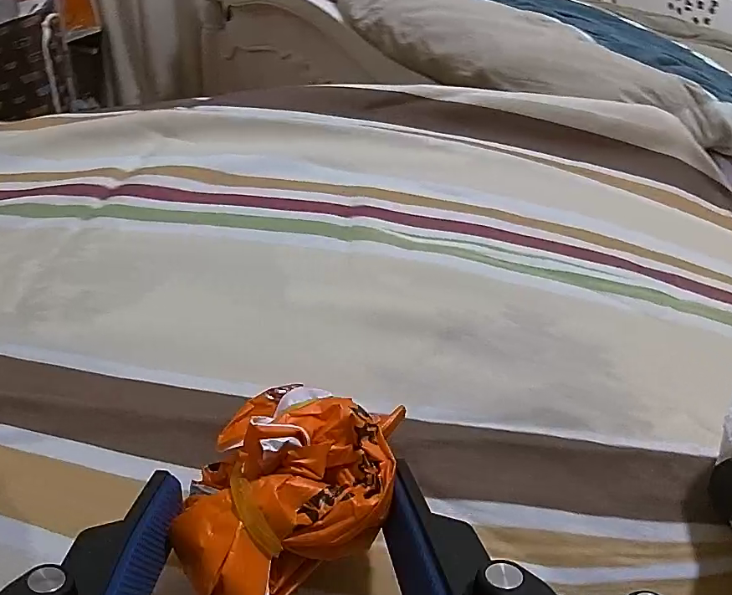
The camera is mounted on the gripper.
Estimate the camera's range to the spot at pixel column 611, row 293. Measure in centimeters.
24 centimeters.
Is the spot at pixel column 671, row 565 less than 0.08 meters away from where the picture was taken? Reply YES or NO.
NO.
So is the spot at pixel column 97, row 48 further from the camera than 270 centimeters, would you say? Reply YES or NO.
NO.
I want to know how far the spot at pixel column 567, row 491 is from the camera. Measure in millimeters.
The spot at pixel column 567, row 491 sits about 151 millimeters away.
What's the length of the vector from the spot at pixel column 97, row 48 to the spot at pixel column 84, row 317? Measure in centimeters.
About 170 centimeters, straight-line.
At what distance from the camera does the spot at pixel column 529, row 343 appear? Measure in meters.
That's 0.20 meters.
